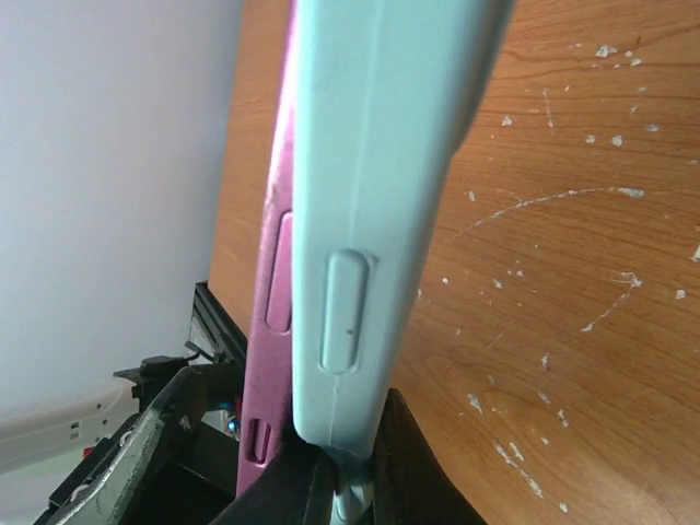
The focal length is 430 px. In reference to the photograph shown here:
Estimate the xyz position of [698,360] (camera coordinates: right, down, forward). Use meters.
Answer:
(0.133, 0.038, 0.161)

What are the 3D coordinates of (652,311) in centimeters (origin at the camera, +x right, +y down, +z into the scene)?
(12.5, 2.1, 17.5)

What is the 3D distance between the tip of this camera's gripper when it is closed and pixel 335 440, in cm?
2.7

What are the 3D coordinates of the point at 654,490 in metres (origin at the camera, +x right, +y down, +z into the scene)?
(0.124, 0.093, 0.172)

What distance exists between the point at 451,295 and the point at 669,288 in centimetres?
12.0

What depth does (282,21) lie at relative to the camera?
0.528m

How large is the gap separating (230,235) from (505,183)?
508 millimetres

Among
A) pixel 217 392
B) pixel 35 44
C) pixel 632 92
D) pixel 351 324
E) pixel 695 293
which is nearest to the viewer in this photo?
pixel 351 324

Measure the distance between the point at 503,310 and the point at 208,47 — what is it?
71.5cm

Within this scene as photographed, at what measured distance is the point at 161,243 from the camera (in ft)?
2.571

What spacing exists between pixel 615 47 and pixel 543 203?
0.249ft

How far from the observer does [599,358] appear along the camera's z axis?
192 mm

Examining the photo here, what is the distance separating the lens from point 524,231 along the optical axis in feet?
0.748

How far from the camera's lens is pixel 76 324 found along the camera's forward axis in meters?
0.748

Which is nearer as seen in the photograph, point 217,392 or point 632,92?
point 632,92

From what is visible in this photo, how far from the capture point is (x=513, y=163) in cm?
23.5

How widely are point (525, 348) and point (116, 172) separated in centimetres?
71.8

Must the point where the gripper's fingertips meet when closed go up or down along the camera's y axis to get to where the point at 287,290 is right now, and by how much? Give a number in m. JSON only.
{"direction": "up", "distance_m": 0.028}

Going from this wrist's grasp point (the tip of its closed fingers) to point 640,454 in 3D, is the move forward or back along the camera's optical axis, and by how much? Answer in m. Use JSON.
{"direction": "forward", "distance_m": 0.081}

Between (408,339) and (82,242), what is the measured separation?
0.651m

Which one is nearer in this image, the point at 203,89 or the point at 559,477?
the point at 559,477

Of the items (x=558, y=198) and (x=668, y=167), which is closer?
(x=668, y=167)

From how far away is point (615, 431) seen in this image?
0.185 m

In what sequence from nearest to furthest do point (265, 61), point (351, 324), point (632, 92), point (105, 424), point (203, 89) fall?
point (351, 324)
point (632, 92)
point (105, 424)
point (265, 61)
point (203, 89)

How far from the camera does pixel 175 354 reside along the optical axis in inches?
33.65

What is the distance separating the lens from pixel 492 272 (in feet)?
0.801

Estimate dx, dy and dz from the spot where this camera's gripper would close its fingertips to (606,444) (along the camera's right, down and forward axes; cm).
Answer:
(11.2, 4.9, 9.2)
